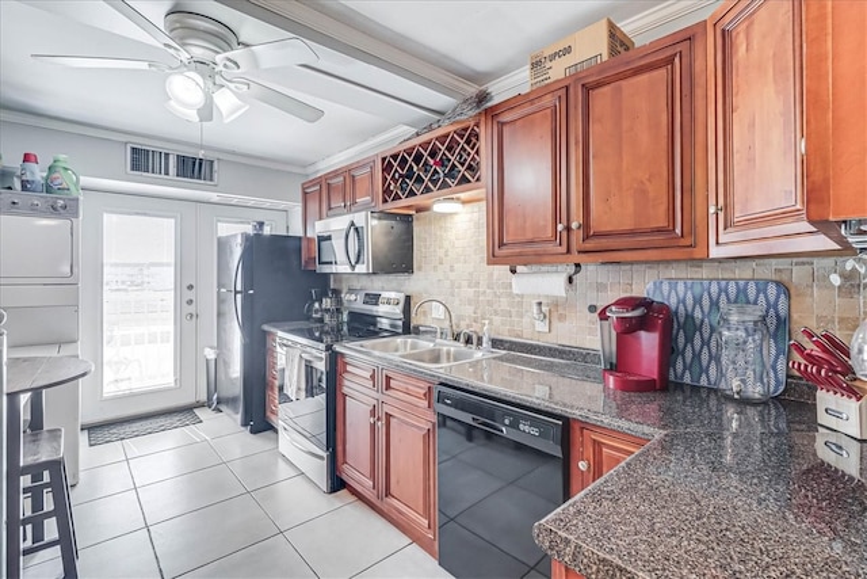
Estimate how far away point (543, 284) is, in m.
2.131
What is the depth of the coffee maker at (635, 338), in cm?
163.7
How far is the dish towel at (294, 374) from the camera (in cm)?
296.9
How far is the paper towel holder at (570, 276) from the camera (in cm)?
210.9
